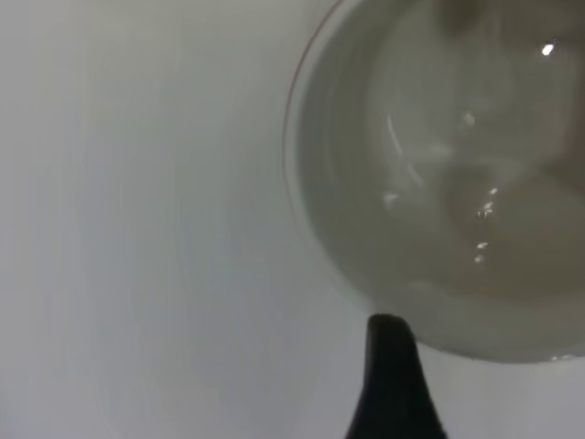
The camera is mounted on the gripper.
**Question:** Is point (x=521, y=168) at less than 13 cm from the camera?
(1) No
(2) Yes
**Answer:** (1) No

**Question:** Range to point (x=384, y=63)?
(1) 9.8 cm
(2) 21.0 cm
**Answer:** (2) 21.0 cm

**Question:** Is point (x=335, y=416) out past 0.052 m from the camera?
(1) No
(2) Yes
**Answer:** (2) Yes

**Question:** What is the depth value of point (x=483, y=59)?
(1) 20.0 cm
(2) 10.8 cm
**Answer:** (1) 20.0 cm

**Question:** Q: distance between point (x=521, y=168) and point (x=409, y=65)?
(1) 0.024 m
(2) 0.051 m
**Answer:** (2) 0.051 m

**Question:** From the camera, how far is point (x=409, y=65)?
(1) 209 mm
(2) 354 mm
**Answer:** (1) 209 mm

